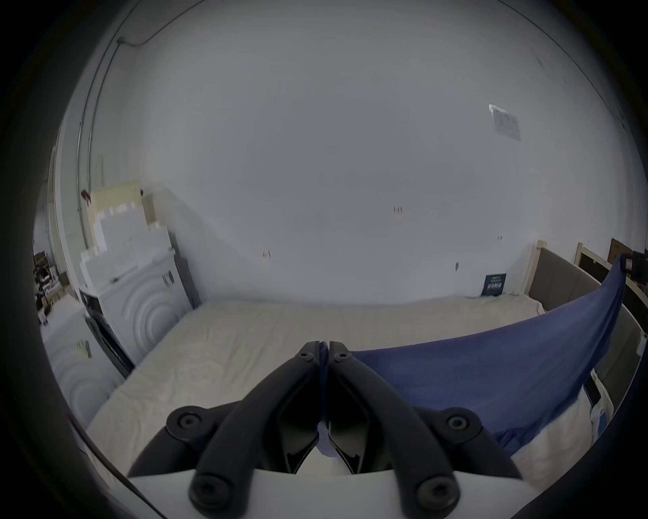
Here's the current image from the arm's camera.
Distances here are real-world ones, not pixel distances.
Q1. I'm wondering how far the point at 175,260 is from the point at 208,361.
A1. about 75.8 cm

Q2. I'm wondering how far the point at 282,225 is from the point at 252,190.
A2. about 23.3 cm

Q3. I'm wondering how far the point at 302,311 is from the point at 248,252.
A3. about 41.9 cm

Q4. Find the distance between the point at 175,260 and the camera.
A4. about 99.2 cm

